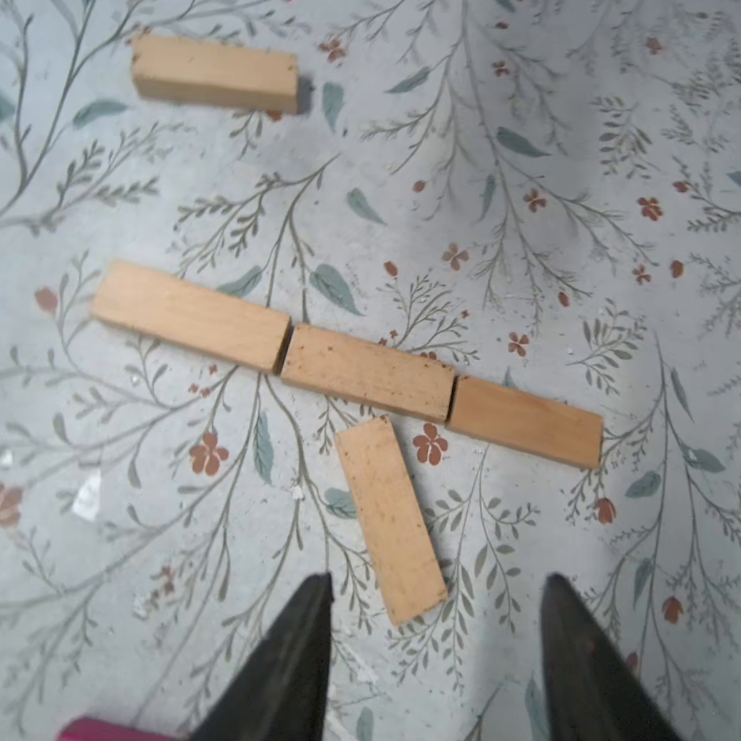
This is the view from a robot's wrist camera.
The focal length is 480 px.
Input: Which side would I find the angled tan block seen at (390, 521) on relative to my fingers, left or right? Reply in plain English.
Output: In the photo, the angled tan block seen at (390, 521) is found to the left of the gripper.
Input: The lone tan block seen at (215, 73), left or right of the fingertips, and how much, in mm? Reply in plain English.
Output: The lateral offset of the lone tan block seen at (215, 73) from the gripper fingertips is 115 millimetres to the left.
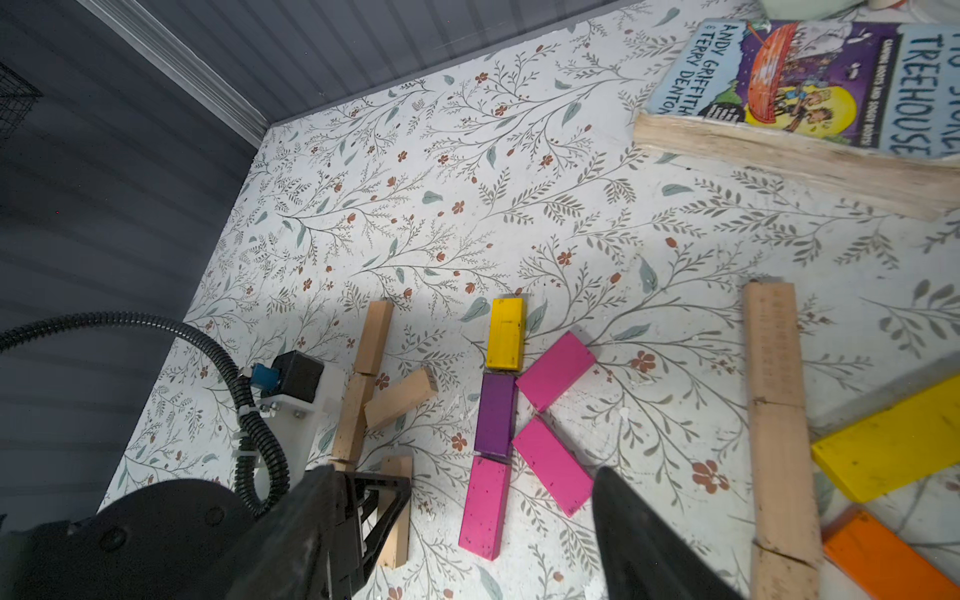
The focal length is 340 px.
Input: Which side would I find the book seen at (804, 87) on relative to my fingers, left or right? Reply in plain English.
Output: In the photo, the book seen at (804, 87) is found to the right of the gripper.
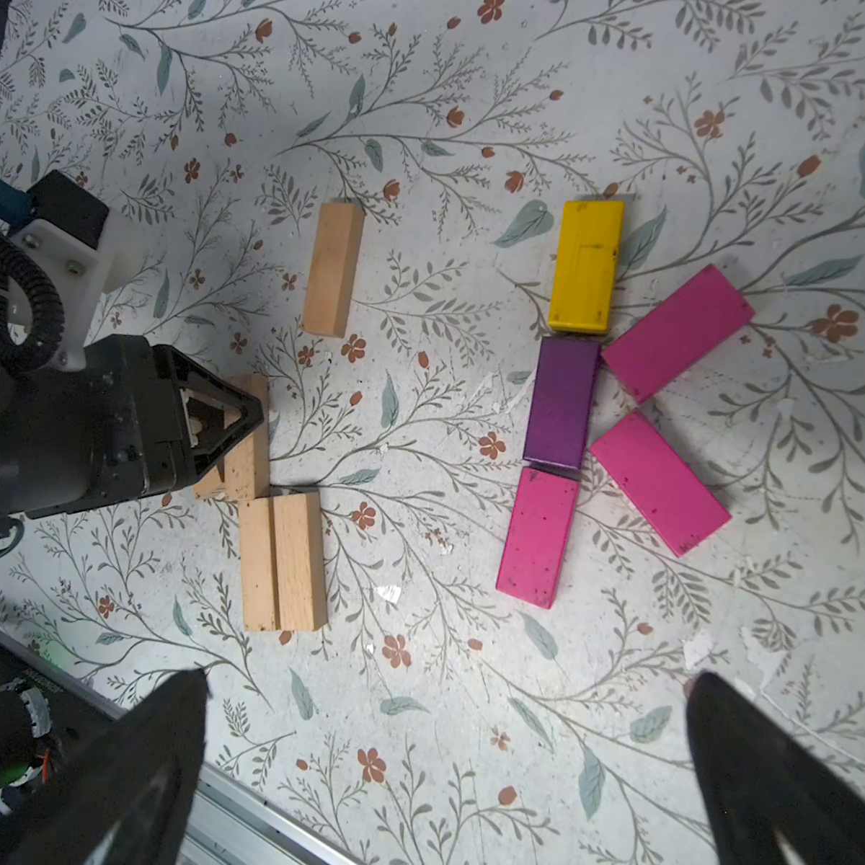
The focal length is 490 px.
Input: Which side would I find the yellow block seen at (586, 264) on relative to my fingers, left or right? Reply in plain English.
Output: In the photo, the yellow block seen at (586, 264) is found to the right of the gripper.
